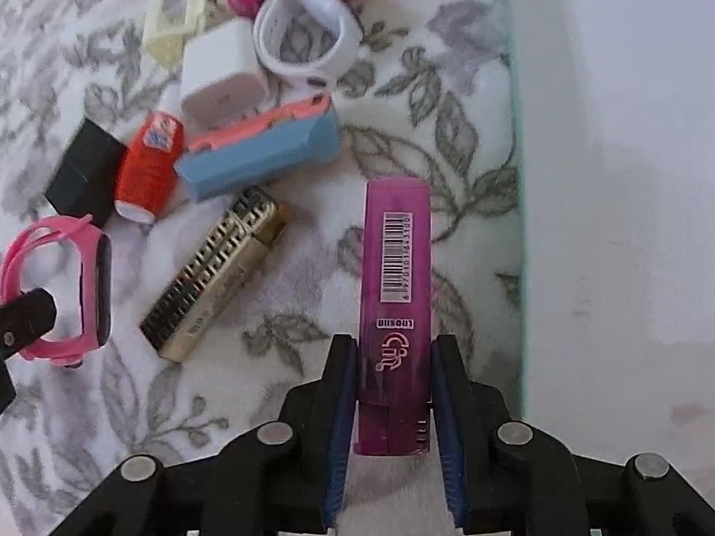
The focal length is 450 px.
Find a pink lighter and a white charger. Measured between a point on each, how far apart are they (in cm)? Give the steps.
Pink lighter: pixel (394, 283), depth ≈ 12.4 cm
White charger: pixel (223, 78), depth ≈ 18.9 cm
Gap across the image ≈ 11.4 cm
Depth gap = 18.9 - 12.4 = 6.5 cm
Straight-line distance = √(gap across the image² + depth gap²) = √(11.4² + 6.5²) = 13.1 cm
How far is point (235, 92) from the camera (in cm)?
19.9
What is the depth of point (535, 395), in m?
0.140
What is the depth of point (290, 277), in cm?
17.6
